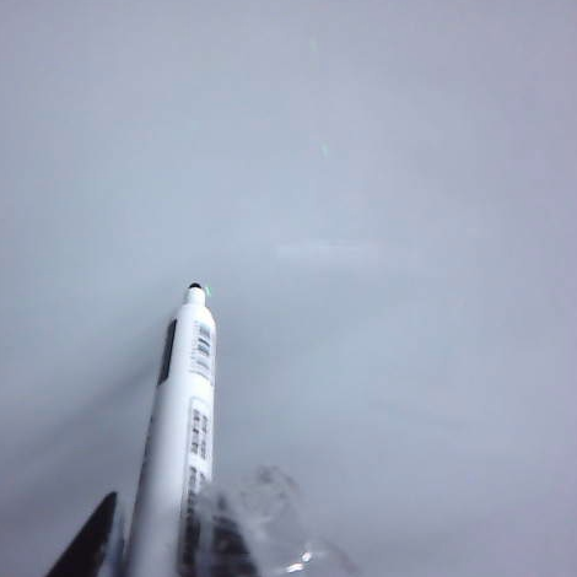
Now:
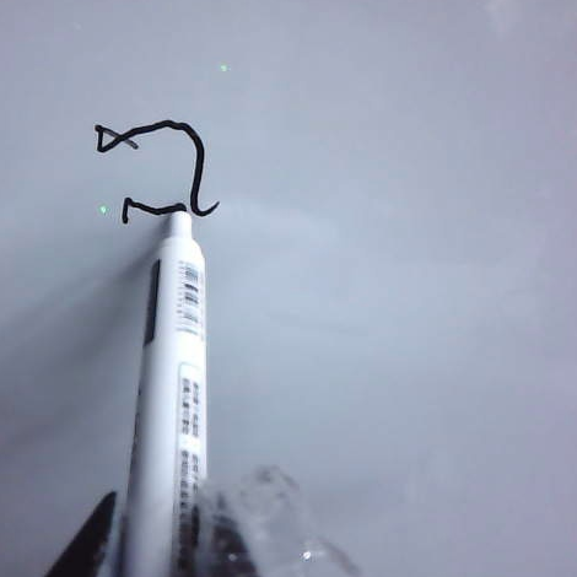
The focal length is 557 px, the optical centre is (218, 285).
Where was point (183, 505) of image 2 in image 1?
moved
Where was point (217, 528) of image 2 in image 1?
on the gripper
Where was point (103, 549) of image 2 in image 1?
on the gripper
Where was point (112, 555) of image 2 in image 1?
on the gripper
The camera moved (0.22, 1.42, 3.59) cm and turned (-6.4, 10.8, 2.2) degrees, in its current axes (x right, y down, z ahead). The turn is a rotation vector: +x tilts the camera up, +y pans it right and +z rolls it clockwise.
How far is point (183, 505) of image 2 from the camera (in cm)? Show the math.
In image 1: it moved, so can't triangulate
Estimated depth ~ 10.0 cm
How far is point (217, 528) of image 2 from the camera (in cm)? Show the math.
In image 1: it moves with the camera, so can't triangulate
Estimated depth ~ 8.6 cm
